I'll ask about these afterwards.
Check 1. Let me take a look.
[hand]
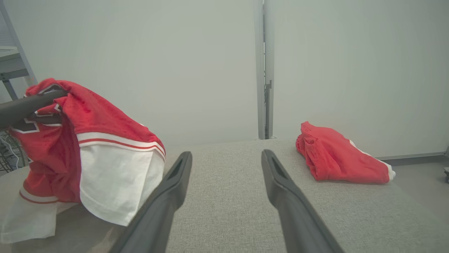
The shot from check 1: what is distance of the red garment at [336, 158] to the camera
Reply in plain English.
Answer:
Estimated at 33cm.
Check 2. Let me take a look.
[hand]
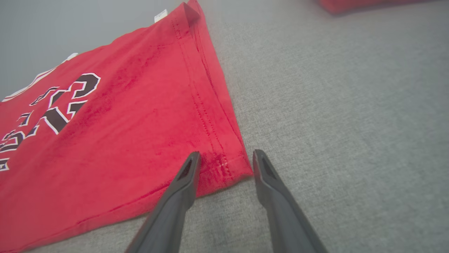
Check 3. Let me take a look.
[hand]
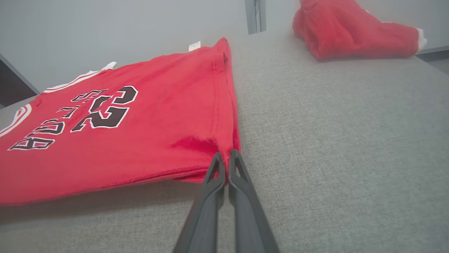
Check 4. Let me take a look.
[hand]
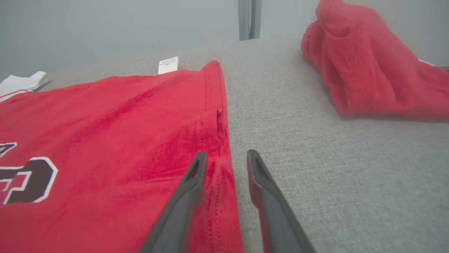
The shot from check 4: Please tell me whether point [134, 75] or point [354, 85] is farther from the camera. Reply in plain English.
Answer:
Probably point [134, 75].
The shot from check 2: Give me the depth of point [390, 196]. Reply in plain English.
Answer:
Close to 8cm.
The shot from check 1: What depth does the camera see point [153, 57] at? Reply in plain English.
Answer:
69cm.
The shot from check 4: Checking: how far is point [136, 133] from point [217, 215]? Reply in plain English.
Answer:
They're about 11cm apart.
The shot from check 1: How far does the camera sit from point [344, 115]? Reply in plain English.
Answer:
Maybe 78cm.
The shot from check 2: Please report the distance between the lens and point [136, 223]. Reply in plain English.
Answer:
Maybe 11cm.
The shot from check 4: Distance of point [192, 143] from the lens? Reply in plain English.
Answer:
14cm or so.
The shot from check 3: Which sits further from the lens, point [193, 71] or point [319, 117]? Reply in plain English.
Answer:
Point [193, 71] is more distant.
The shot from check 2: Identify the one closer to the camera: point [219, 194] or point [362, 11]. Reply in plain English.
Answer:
Point [219, 194] is nearer the lens.
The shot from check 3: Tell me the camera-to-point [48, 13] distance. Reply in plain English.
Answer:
Approximately 55cm.
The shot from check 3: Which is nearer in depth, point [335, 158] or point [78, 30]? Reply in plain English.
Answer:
Pretty sure it's point [335, 158].
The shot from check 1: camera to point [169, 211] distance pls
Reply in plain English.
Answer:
I'd estimate 7cm.
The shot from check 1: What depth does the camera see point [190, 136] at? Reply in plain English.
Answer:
Depth: 83cm.
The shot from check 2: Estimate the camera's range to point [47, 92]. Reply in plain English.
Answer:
I'd estimate 24cm.
